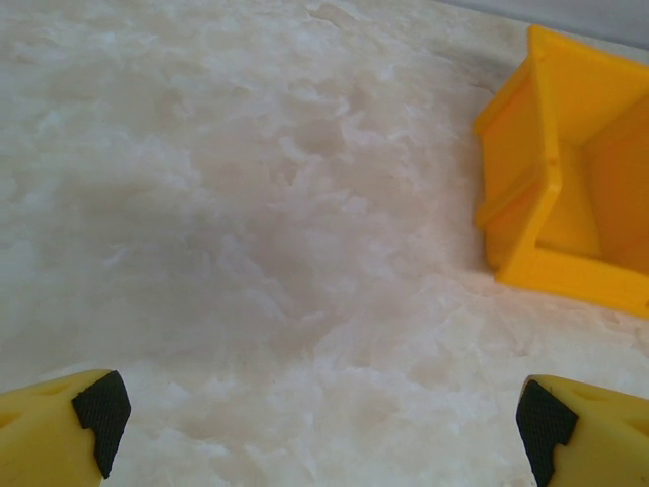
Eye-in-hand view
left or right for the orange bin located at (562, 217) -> Right
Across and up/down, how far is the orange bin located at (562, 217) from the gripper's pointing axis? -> Right by 19.1 cm, then down by 4.4 cm
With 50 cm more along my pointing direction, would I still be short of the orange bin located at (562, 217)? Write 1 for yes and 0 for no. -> 0
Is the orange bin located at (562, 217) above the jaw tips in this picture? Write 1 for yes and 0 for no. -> 1
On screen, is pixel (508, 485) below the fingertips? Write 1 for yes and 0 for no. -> 1
